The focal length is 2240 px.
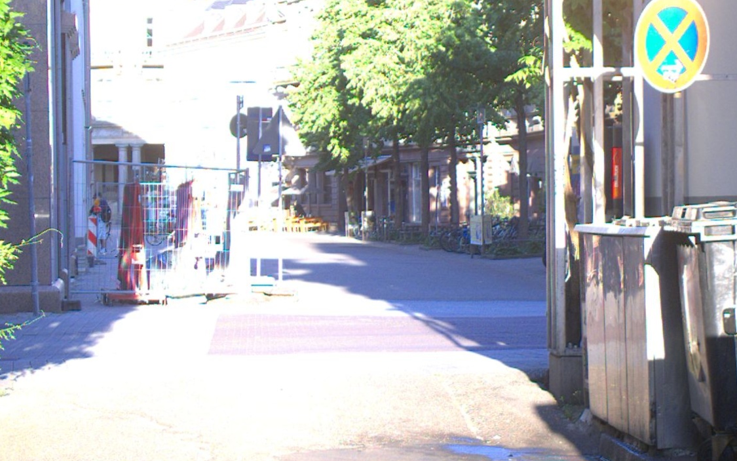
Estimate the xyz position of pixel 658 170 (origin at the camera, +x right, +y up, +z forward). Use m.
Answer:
(2.01, 0.41, 15.73)

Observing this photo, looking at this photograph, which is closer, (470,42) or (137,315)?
(137,315)

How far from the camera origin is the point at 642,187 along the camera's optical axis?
1685cm

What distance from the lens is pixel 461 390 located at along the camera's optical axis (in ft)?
56.0

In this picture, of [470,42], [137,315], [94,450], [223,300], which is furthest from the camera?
[470,42]

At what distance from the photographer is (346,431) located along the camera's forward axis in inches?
581

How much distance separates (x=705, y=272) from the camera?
476 inches

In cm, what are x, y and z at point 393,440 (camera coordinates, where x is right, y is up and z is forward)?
(16, -133, 1430)

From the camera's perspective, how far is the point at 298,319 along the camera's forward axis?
28177 millimetres

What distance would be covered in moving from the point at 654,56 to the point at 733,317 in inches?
190

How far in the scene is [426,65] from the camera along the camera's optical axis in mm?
78901

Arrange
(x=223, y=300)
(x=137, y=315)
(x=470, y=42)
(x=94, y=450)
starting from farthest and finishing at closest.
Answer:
(x=470, y=42), (x=223, y=300), (x=137, y=315), (x=94, y=450)

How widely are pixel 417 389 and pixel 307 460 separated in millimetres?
3687

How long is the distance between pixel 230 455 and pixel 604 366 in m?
2.75

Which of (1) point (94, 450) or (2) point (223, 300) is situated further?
(2) point (223, 300)

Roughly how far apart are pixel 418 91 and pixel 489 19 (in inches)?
557

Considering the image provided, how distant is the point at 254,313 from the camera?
1181 inches

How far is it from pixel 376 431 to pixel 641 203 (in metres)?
3.36

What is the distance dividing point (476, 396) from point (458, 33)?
1873 inches

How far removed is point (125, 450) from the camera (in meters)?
13.4

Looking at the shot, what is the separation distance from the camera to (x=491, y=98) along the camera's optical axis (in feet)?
257

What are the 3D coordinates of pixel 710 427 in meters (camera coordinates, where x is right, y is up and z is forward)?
(1.85, -1.06, 12.26)
